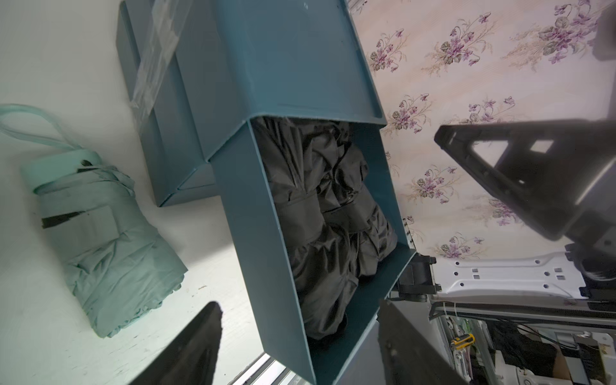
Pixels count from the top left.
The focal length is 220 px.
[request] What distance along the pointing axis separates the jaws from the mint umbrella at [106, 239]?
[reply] 0.089 metres
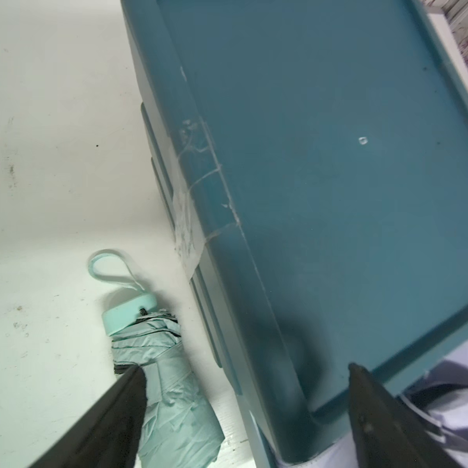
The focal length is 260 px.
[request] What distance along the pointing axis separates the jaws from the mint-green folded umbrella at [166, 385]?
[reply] 0.093 metres
